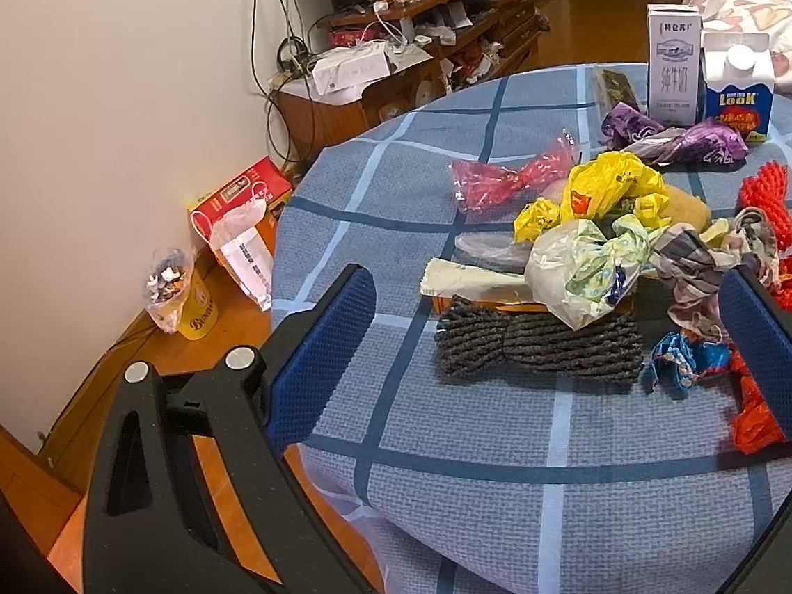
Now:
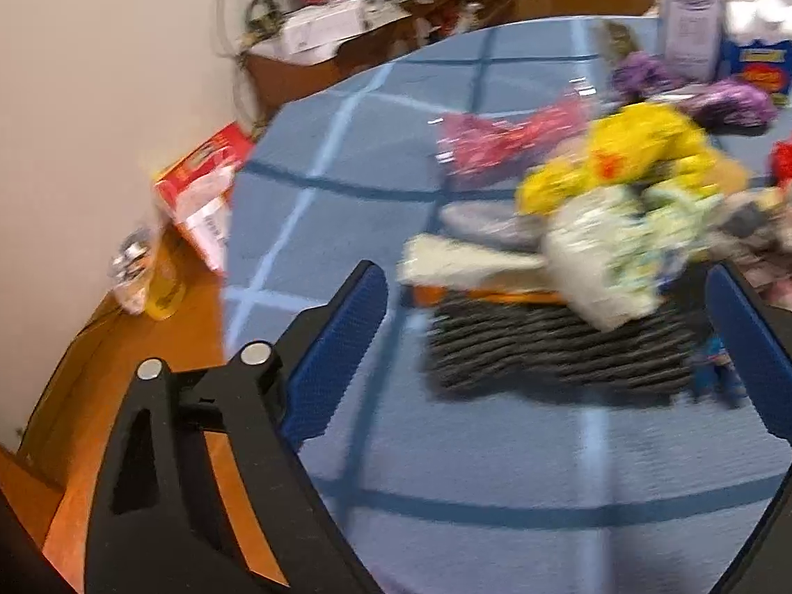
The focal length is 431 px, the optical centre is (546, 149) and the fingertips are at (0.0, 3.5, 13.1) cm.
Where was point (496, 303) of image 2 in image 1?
[489, 310]
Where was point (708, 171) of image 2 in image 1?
[664, 206]
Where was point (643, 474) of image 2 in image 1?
[599, 445]
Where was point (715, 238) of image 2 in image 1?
[658, 260]
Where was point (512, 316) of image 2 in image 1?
[500, 319]
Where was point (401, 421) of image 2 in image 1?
[414, 399]
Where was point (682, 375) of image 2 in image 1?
[631, 368]
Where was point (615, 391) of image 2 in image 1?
[579, 379]
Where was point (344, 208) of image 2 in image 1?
[374, 238]
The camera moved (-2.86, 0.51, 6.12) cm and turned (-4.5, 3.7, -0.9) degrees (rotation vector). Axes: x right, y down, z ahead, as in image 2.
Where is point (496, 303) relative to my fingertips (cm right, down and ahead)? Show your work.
Same point in image 1: (489, 310)
Lens distortion: small
With the camera's turn undone = (489, 310) rotated by (4.5, -3.7, 0.9) degrees = (460, 273)
Parallax in x = 460 - 496 = -36 px
Pixels from centre = 460 - 546 = -86 px
Depth = (focal length * move right - pixels from centre * move ahead) / parallax = (431 * (-2.86) - (-86) * 6.12) / (-36) = (-1232.66 - (-526.32)) / (-36) = -706.34 / (-36) = 19.6 cm
Right of the camera: about -2.4 cm
Down from the camera: about 7.4 cm
Offset = (right, down, depth) - fingertips = (-2.4, 7.4, 19.6) - (0.0, 3.5, 13.1) = (-2.4, 3.9, 6.5) cm
Is that point where the fingertips would close? no
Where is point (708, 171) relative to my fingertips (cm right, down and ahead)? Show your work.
Same point in image 1: (664, 206)
Lens distortion: small
With the camera's turn undone = (664, 206) rotated by (4.5, -3.7, 0.9) degrees = (633, 173)
Parallax in x = 633 - 708 = -75 px
Pixels from centre = 633 - 546 = 87 px
Depth = (focal length * move right - pixels from centre * move ahead) / parallax = (431 * (-2.86) - 87 * 6.12) / (-75) = (-1232.66 - 532.44) / (-75) = -1765.1 / (-75) = 23.5 cm
Right of the camera: about 9.3 cm
Down from the camera: about 1.3 cm
Offset = (right, down, depth) - fingertips = (9.3, 1.3, 23.5) - (0.0, 3.5, 13.1) = (9.3, -2.2, 10.4) cm
Is that point where the fingertips would close? no
